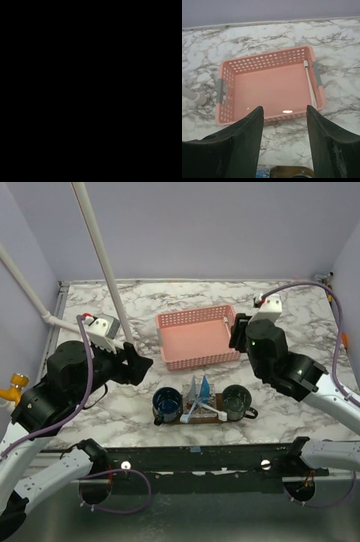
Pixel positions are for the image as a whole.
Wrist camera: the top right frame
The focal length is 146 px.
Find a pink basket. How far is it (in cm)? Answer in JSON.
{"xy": [271, 57], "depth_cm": 47.9}
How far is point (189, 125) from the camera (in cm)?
47.6
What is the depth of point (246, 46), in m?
0.587
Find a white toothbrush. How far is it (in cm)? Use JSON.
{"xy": [310, 83], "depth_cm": 47.5}
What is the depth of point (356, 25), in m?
0.567
